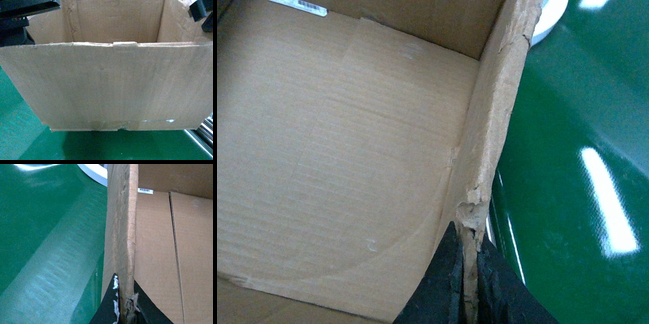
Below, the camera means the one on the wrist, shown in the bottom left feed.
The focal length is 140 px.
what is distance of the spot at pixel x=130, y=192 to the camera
Depth: 7.7 cm.

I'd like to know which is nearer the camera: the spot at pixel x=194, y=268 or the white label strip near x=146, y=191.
the spot at pixel x=194, y=268

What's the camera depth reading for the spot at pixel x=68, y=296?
Somewhere near 25.0 cm.

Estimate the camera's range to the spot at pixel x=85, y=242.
Estimated at 31.4 cm.

